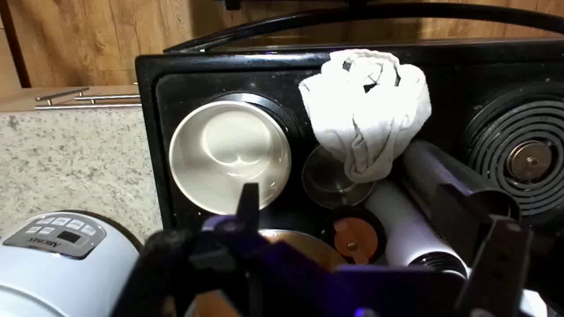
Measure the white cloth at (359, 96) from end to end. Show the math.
Real span ≈ 15.8 cm
Edges: (327, 61), (406, 147)
Span in pixels = sqrt((406 - 327)^2 + (147 - 61)^2) = 117 px
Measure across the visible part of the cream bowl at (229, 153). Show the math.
Real span ≈ 15.6 cm
Edges: (169, 166), (289, 146)
Span in pixels = sqrt((289 - 169)^2 + (166 - 146)^2) = 122 px
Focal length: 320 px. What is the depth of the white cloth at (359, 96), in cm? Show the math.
Distance = focal length * real span / span in pixels = 320 * 15.8 / 117 = 43.2 cm
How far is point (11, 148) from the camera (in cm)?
54.9
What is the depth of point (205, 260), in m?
0.112
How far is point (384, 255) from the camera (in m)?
0.399
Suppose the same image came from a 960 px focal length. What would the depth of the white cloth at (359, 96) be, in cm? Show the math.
Distance = focal length * real span / span in pixels = 960 * 15.8 / 117 = 129.6 cm
